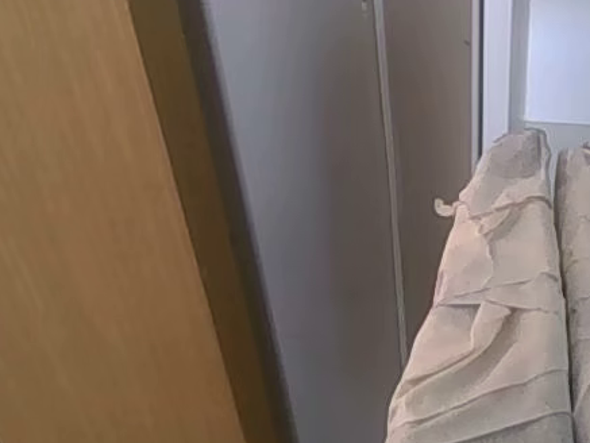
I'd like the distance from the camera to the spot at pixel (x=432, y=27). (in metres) 0.464
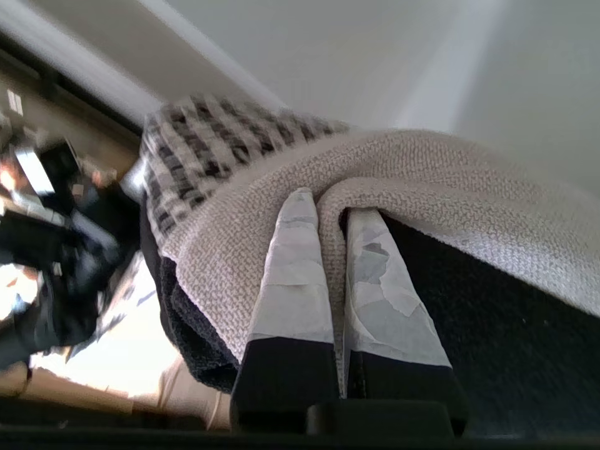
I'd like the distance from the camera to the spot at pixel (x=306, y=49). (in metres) 0.620
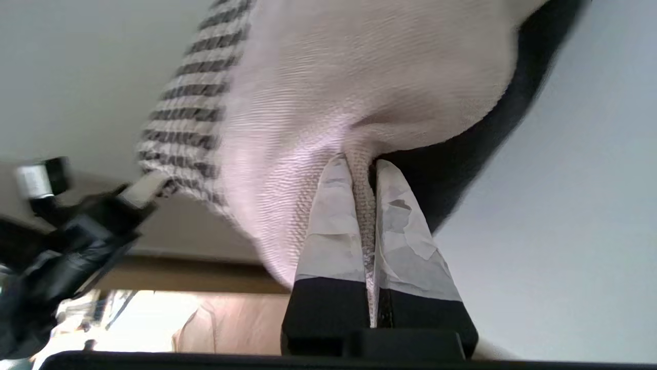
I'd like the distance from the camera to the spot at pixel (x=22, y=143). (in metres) 0.420
